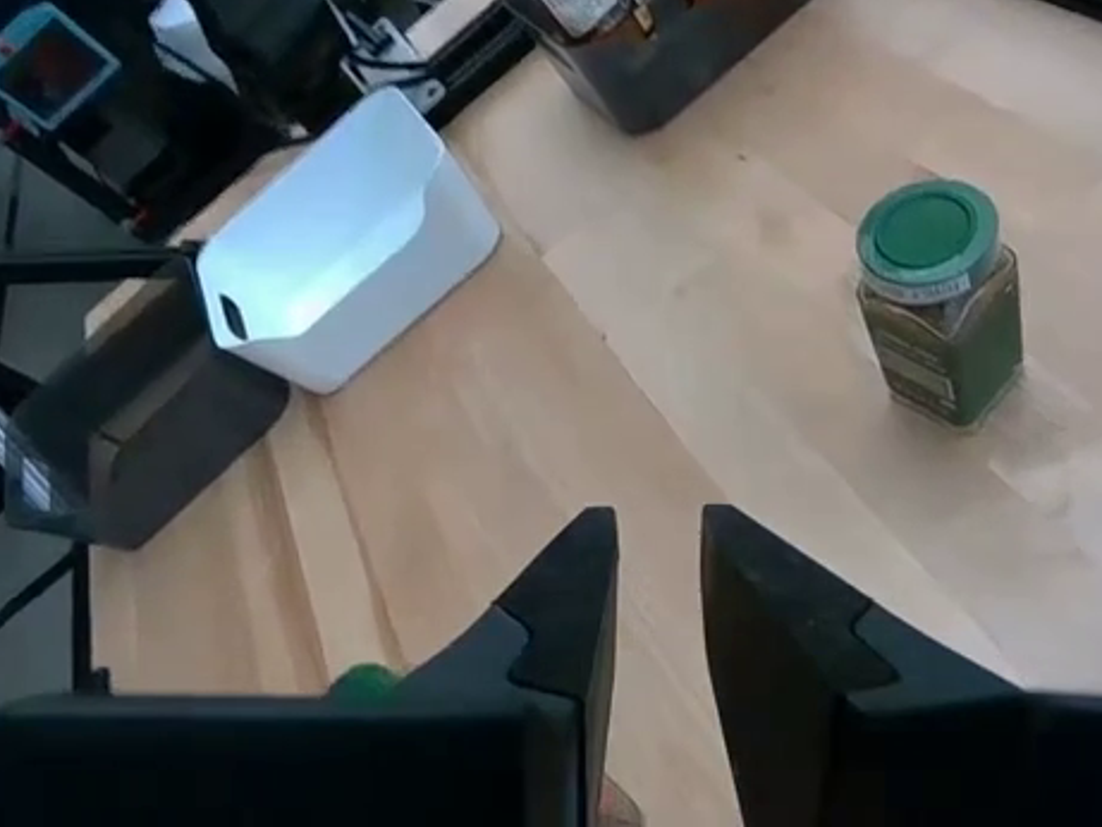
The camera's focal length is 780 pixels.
(1) camera to the green-lidded jar at (938, 261) distance pls
Solution: 25.0 cm
(2) Quick one: is the green-lidded jar at (938, 261) under 10 cm wide? Return a boolean.
Solution: true
